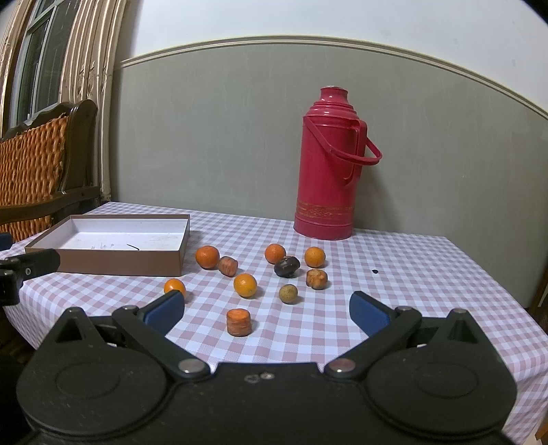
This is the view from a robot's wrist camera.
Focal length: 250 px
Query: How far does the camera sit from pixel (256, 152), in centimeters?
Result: 71.3 centimeters
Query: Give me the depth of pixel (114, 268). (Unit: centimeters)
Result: 35.8 centimeters
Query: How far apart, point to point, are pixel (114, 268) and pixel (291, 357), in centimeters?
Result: 30.7 centimeters
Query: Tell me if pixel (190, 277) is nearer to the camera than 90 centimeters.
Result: yep
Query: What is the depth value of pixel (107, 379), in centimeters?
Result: 4.4 centimeters
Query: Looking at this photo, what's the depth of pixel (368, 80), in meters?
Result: 0.585 meters
